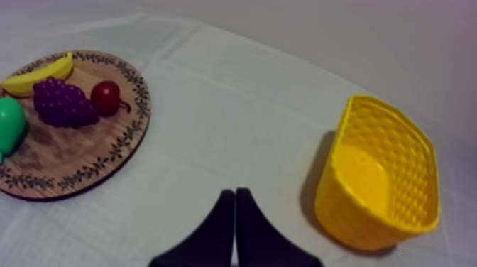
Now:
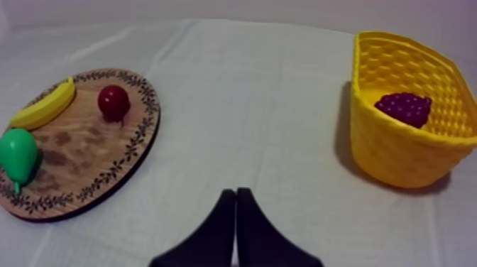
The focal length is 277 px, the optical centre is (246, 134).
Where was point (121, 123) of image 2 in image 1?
[110, 118]
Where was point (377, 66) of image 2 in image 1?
[361, 126]
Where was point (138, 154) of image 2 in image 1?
[122, 156]
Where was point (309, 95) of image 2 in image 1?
[290, 136]
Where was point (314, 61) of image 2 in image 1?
[305, 101]
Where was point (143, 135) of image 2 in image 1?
[130, 138]
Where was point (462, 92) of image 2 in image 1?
[430, 174]
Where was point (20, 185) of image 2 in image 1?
[3, 155]
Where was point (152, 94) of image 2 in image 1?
[146, 97]
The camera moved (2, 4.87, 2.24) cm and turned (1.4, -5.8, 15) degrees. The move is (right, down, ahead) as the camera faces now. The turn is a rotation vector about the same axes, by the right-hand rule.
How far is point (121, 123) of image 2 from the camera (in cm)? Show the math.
Match in image 1: (110, 118)
Lens distortion: too large to triangulate
Depth by eye ≈ 36.2 cm
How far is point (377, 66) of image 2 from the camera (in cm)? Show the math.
Match in image 1: (361, 126)
Lens distortion: too large to triangulate
Depth by eye ≈ 38.0 cm
